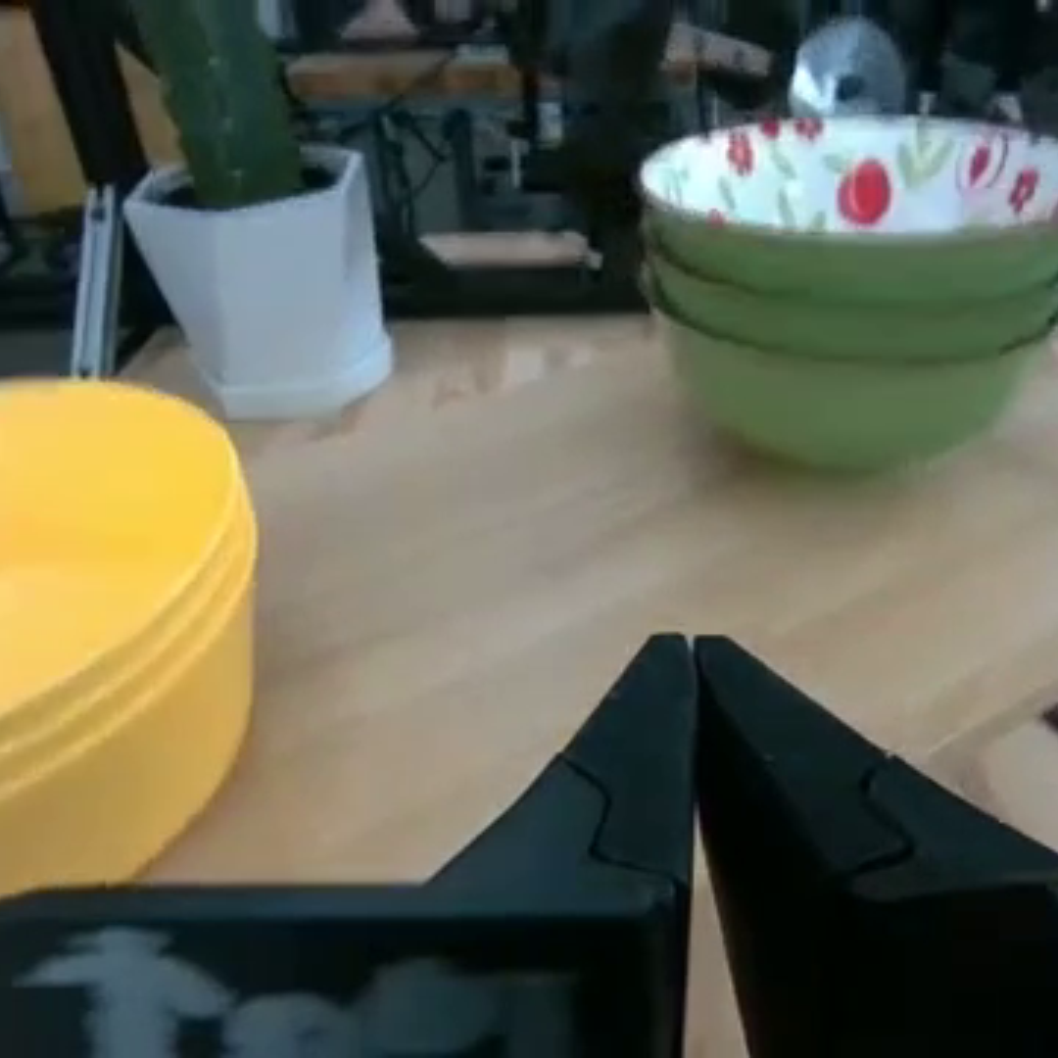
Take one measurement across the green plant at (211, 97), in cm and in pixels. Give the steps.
True size ≈ 6.2 cm
Endpoints: (173, 111), (278, 75)
Size in the image = √((278 − 173)² + (111 − 75)²) = 111 px
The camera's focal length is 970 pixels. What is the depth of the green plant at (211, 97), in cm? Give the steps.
Distance from the camera = focal length × true size ÷ size in the image = 970 × 6.2 ÷ 111 = 54.2 cm
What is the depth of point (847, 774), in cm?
7.2
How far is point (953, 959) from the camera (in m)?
0.045
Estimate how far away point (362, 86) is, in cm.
160.1
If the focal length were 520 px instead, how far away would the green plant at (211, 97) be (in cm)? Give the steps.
Distance from the camera = focal length × true size ÷ size in the image = 520 × 6.2 ÷ 111 = 29.0 cm
